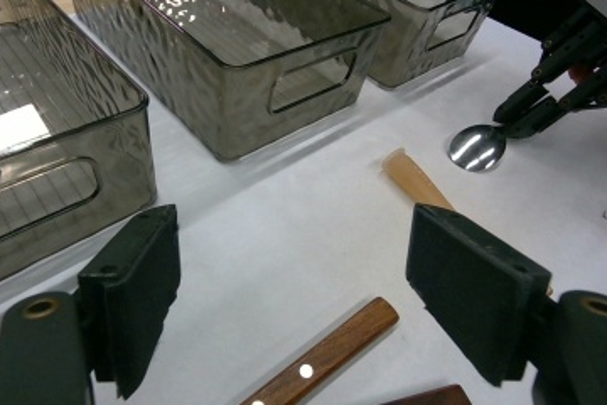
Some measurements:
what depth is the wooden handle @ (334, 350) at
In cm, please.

17.9 cm.

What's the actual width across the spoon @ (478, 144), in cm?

4.4 cm.

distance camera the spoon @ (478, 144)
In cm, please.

29.8 cm.

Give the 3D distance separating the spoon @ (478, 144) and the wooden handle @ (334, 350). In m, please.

0.220 m.

